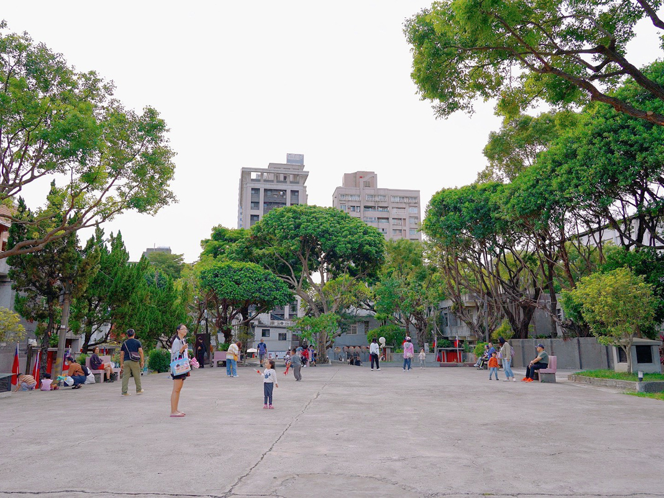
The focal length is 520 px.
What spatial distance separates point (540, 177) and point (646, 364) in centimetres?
821

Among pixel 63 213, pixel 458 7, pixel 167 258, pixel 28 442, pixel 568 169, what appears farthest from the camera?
pixel 167 258

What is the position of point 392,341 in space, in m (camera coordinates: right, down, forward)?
(5.75, 8.73, 49.50)

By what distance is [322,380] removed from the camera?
19043mm

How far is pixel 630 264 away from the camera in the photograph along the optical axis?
20.9m

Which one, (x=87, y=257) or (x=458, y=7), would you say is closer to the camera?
(x=458, y=7)

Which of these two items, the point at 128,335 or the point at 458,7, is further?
the point at 128,335

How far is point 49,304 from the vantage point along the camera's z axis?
58.6ft

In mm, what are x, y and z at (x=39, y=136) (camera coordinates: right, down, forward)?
(-7614, -2932, 13473)

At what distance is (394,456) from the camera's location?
236 inches

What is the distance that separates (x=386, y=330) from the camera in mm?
49082

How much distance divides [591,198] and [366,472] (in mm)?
18481

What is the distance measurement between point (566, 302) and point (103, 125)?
20.7 m

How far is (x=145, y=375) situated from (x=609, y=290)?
1907cm

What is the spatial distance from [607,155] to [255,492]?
18267mm

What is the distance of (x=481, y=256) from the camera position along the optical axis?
38105 mm

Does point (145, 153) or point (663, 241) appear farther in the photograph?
point (663, 241)

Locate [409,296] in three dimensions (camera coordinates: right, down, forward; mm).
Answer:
(5869, 3631, 39936)

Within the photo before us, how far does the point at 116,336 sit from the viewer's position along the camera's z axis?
23061 mm

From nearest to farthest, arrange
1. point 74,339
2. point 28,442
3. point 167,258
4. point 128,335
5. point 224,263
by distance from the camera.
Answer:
point 28,442 → point 128,335 → point 74,339 → point 224,263 → point 167,258

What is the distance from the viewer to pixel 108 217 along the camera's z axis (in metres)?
16.5

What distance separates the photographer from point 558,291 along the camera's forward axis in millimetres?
38440

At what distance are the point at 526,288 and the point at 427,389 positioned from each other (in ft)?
73.7
